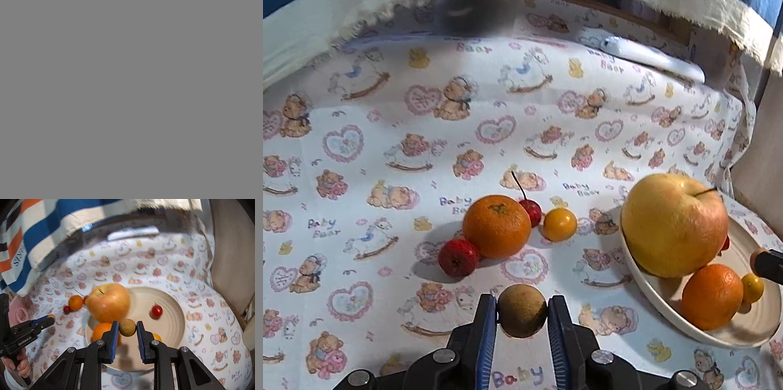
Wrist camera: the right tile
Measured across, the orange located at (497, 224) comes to 5 cm.
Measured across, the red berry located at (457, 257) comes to 3 cm.
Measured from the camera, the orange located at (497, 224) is 19 cm away.
